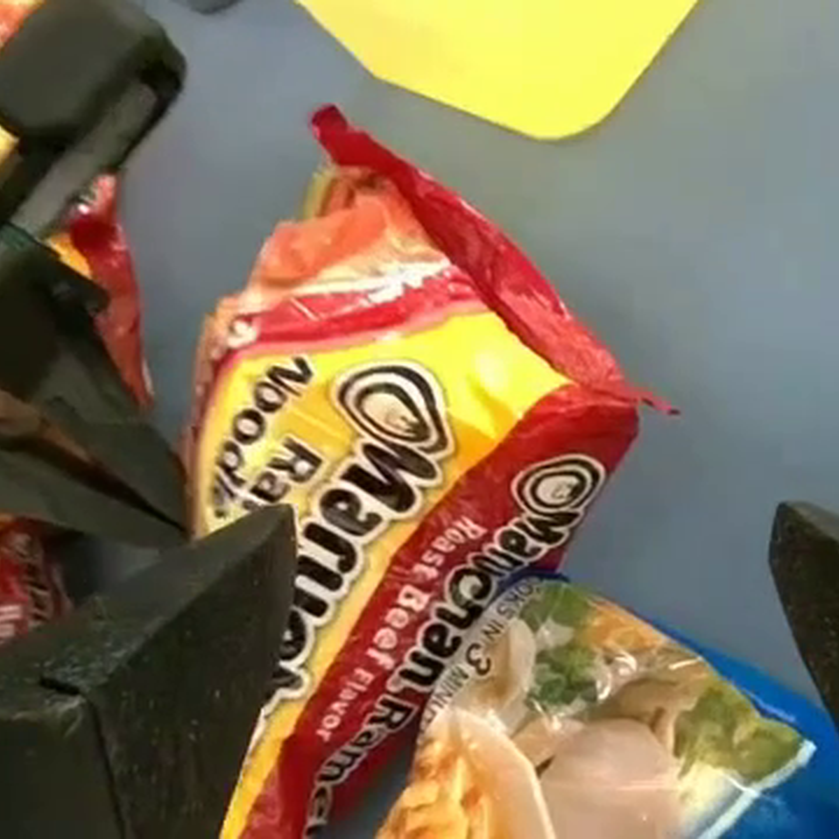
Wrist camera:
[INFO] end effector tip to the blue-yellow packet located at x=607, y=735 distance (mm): 31
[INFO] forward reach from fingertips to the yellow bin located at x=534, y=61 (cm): 14.0
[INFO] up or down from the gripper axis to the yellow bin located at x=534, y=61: up
